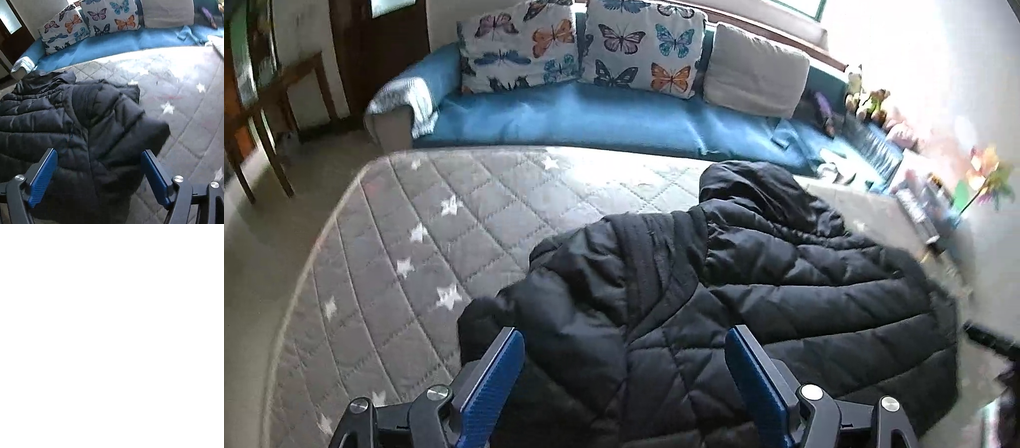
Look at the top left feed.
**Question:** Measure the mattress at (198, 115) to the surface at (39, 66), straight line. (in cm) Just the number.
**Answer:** 156.0

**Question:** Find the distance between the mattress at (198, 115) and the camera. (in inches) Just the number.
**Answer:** 8.8

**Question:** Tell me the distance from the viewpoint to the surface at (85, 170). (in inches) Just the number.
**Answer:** 5.7

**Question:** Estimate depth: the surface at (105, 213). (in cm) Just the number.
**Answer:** 12.4

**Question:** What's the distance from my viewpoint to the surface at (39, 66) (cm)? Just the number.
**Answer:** 132.5

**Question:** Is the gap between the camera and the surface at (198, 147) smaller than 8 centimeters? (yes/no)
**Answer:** no

